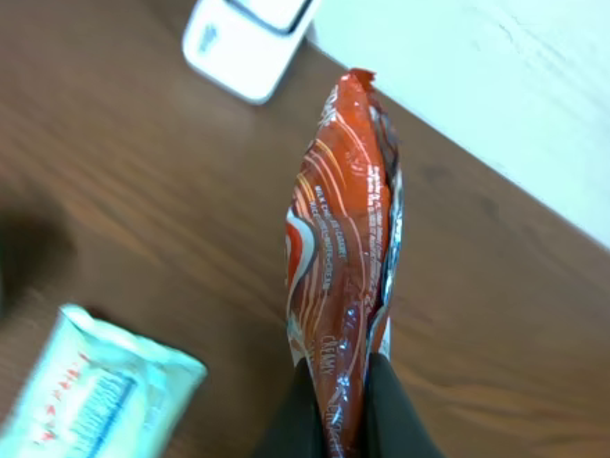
Pick the nearer of point (58, 106) and point (585, 354).
Answer: point (58, 106)
Pick the nearer of point (179, 204) and point (139, 332).
Answer: point (139, 332)
Pick the nearer of point (243, 261) and point (158, 410).
Answer: point (158, 410)
Give me the direct distance from point (158, 410) to point (243, 261). Report lengths in mm.
Answer: 124
What distance separates point (45, 197) from the camera? Report lengths in mm.
Answer: 297
How far would I have to move to get from point (139, 332) to point (58, 106) in a straight line? Report lengths in mm.
Answer: 179
Compute the norm of the vector from point (179, 204) to point (585, 354). Report lengths in mm.
Answer: 459
